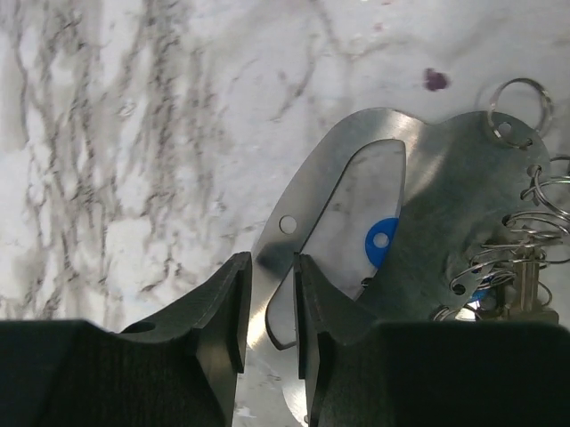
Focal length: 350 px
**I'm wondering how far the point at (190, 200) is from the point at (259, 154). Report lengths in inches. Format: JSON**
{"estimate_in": 1.6}

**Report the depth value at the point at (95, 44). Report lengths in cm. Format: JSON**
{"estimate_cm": 17.3}

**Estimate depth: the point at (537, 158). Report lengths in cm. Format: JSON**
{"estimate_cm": 12.3}

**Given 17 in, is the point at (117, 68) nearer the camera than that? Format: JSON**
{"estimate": true}

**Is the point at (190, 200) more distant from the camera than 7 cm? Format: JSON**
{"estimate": true}

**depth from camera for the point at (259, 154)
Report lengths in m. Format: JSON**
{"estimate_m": 0.154}

